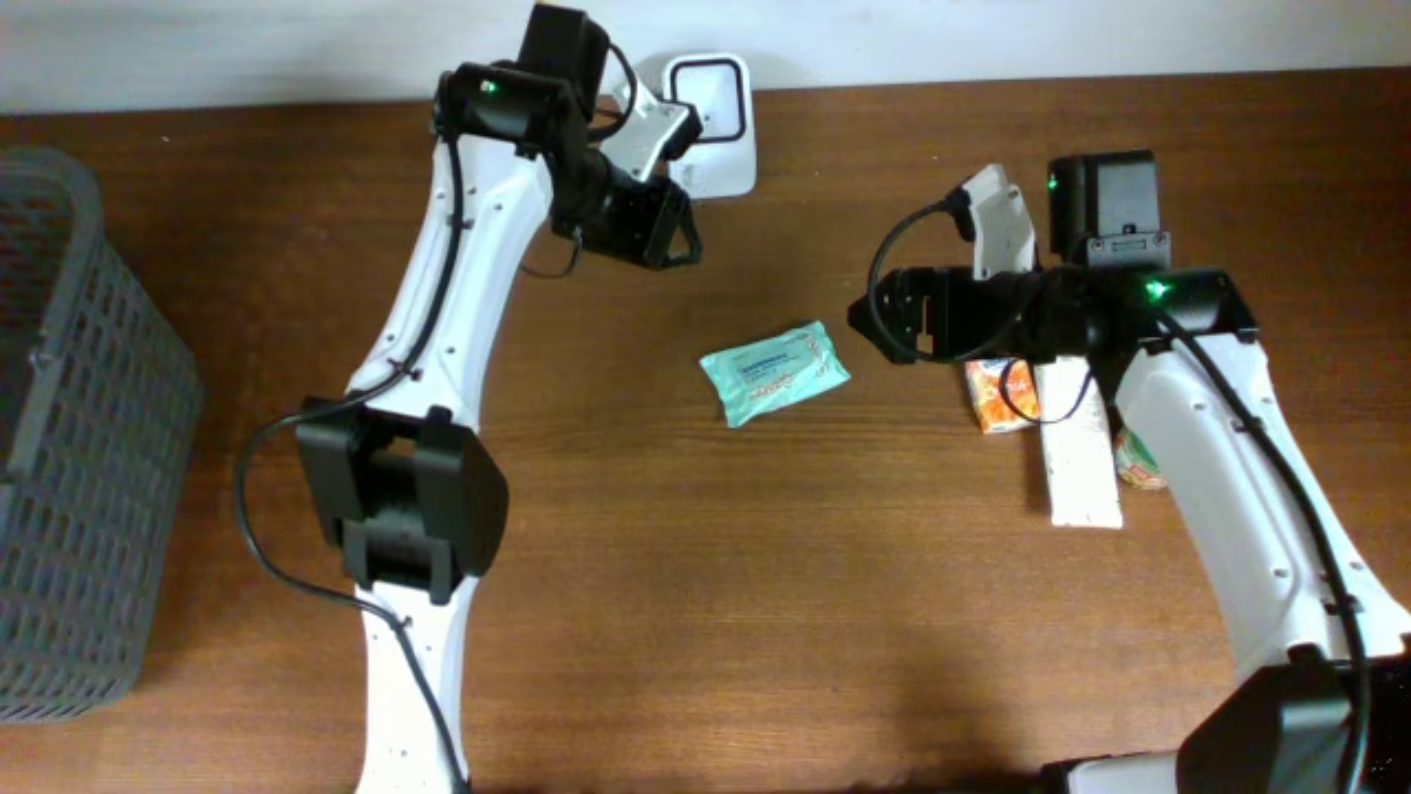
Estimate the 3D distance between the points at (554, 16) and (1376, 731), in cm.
61.4
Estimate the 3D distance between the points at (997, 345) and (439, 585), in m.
0.398
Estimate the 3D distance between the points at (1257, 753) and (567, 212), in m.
0.524
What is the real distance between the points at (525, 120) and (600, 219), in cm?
14.6
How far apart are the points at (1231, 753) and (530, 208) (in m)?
0.456
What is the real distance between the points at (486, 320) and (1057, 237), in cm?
35.5
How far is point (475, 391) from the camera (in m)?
0.560
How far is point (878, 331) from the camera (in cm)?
73.5
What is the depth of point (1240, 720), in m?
0.433
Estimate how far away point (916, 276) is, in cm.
69.4
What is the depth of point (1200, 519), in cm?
49.7
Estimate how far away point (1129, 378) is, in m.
0.541
